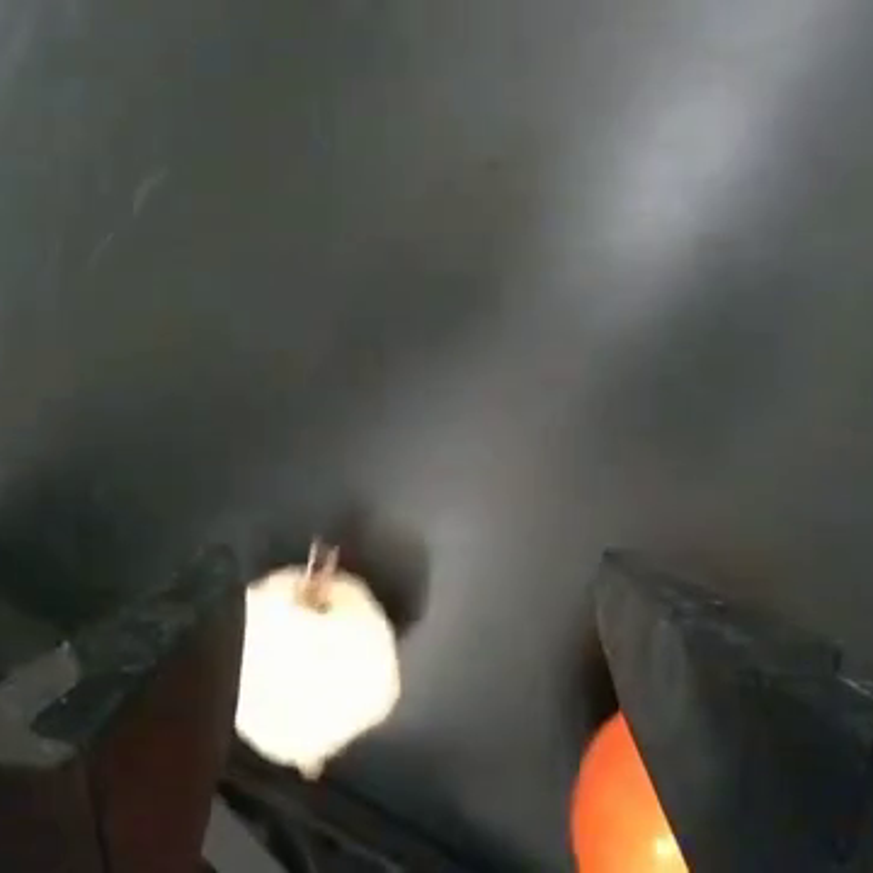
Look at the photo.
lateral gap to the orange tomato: Right: 4.7 cm
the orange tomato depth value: 16.6 cm
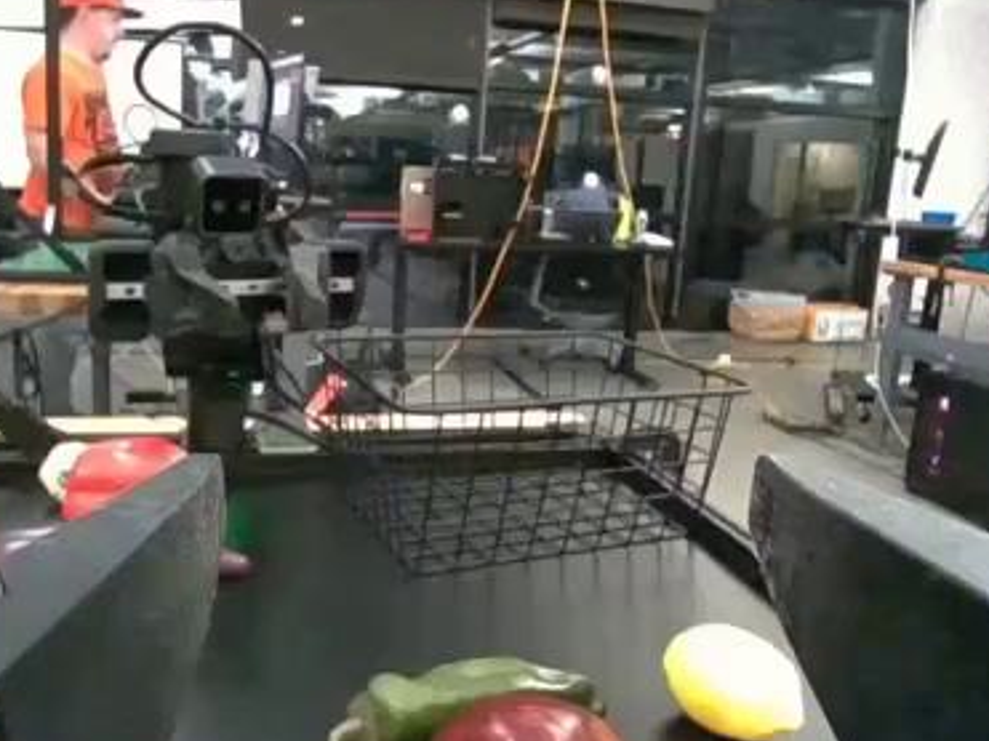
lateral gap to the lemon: Right: 13.2 cm
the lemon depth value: 41.1 cm
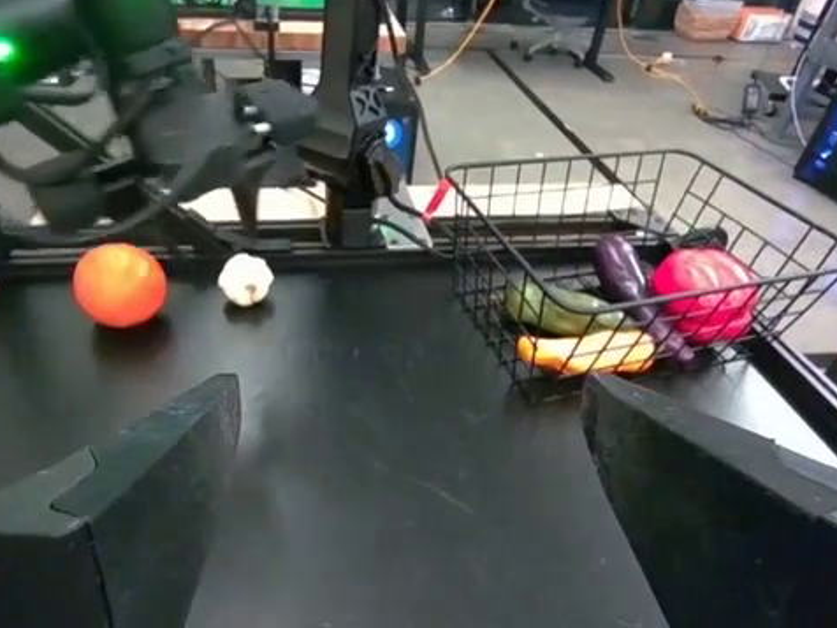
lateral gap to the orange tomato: Left: 22.2 cm
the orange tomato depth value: 47.5 cm
